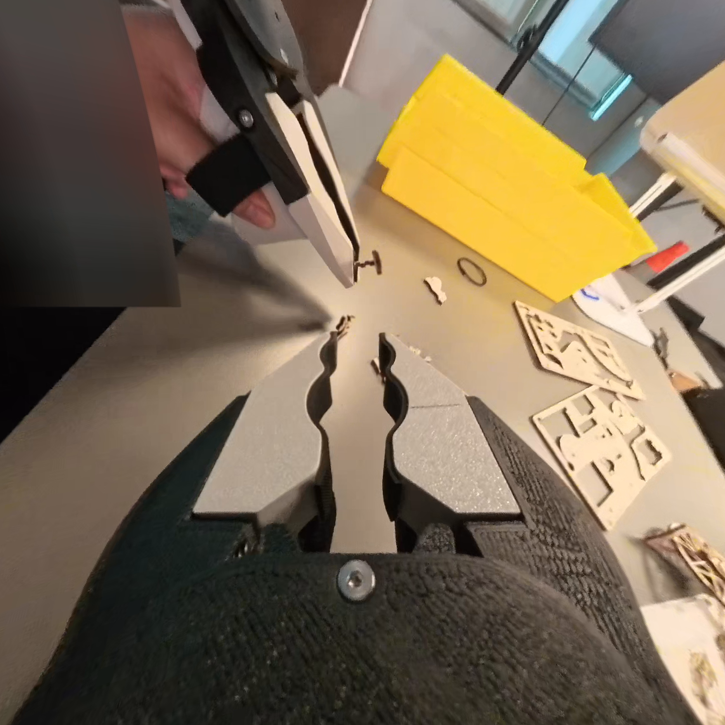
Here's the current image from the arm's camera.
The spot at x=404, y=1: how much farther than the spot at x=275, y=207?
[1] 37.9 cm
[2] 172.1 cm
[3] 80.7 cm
[2] 172.1 cm

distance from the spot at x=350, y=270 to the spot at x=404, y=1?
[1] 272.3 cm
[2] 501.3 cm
[1] 272.3 cm

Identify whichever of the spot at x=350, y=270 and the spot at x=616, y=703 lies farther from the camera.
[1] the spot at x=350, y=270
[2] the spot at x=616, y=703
[1] the spot at x=350, y=270

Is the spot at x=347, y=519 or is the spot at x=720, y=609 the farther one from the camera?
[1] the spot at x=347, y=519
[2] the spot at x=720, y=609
[2] the spot at x=720, y=609

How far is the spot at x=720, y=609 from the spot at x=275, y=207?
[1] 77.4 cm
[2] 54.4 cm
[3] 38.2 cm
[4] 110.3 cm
[3] 38.2 cm

